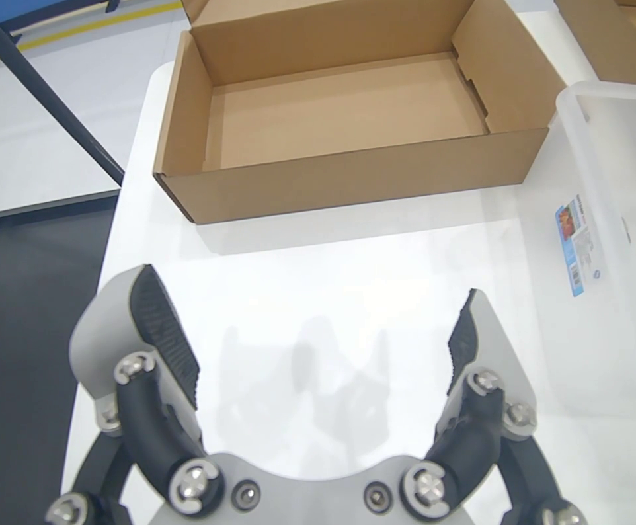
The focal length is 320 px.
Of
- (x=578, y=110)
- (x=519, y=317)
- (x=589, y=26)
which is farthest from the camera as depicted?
(x=589, y=26)

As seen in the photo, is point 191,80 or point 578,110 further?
point 191,80

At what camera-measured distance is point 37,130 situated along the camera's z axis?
105.8 centimetres

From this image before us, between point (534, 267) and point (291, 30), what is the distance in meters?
0.328

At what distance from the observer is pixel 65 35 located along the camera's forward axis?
1.387 meters

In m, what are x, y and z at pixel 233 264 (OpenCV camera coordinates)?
(-0.071, 0.002, 0.266)

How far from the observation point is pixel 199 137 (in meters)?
0.306

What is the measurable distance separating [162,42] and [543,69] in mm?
1502

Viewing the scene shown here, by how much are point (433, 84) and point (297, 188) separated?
0.215 metres

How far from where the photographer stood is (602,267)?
0.546 ft

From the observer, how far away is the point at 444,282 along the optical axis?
0.250m

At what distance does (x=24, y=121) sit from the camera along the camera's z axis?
108.7cm

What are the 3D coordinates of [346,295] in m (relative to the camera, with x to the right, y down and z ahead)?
(0.022, 0.026, 0.249)

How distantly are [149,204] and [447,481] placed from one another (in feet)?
1.056

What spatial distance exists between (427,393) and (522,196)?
0.186m

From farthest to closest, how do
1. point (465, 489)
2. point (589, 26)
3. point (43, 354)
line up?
point (43, 354), point (589, 26), point (465, 489)

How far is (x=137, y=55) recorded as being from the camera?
1239 millimetres

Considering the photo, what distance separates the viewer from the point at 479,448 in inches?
2.75

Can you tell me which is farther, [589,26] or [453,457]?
[589,26]

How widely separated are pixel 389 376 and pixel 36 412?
1.531ft

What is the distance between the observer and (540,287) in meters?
0.237

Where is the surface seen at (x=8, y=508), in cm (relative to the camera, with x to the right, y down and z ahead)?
(-37.8, 30.0, 31.7)

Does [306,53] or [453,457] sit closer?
[453,457]
